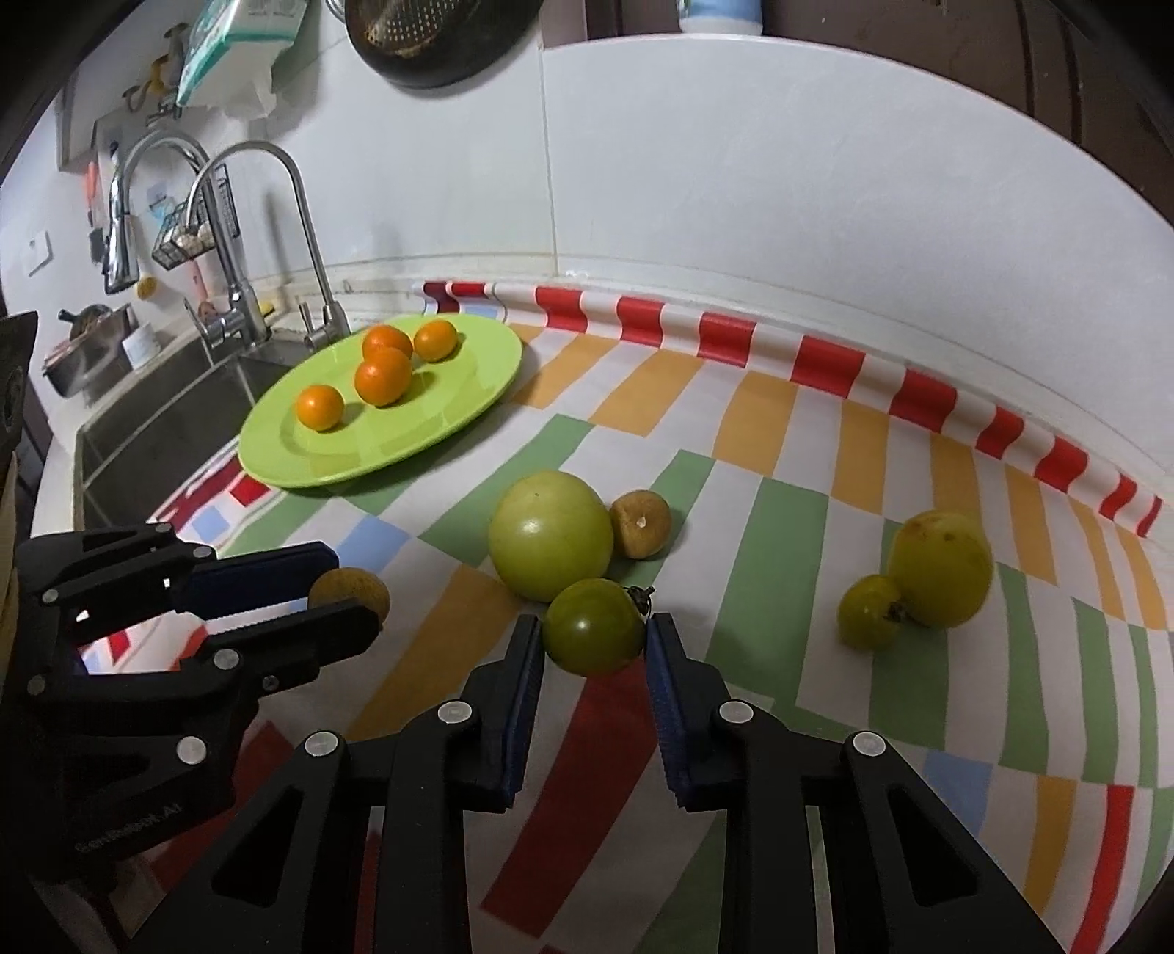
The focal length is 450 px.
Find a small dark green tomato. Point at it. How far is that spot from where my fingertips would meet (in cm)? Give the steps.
Where the fingertips would meet: pixel (597, 629), depth: about 12.9 cm
Small dark green tomato: pixel (593, 626), depth: about 11.1 cm
Ahead = object depth - fingertip depth = 11.1 - 12.9 = -1.8 cm
Right of the fingertips: about -0.1 cm
Down from the fingertips: about -0.6 cm
Total distance = sqrt(ahead^2 + right^2 + down^2) = sqrt((-1.8)^2 + (-0.1)^2 + (-0.6)^2) = 1.9 cm
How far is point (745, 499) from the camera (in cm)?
21.3
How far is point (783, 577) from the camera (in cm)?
18.0
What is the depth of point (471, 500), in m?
0.220
